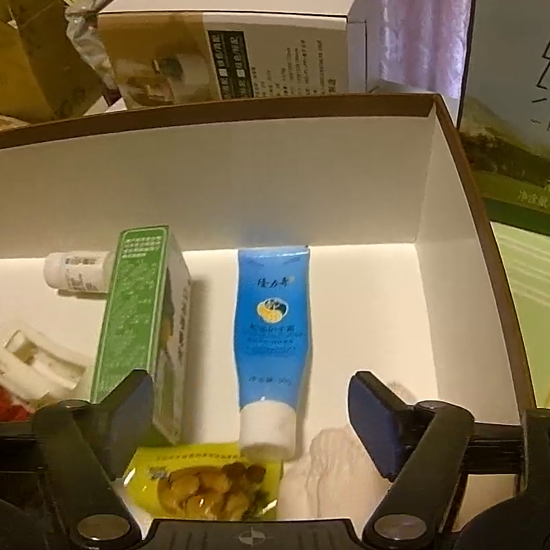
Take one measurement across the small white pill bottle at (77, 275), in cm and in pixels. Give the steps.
Actual span ≈ 2.7 cm
Edges: (77, 292), (78, 251)
Apparent span = √((78 - 77)² + (292 - 251)²) = 41 px
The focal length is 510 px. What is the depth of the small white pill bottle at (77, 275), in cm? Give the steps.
Distance from the camera = focal length × actual span / apparent span = 510 × 2.7 / 41 = 33.6 cm
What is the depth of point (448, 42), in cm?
118.4
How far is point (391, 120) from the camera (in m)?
0.246
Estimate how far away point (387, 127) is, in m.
0.250
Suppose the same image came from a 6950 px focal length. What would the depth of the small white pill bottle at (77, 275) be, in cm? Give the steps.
Distance from the camera = focal length × actual span / apparent span = 6950 × 2.7 / 41 = 457.7 cm
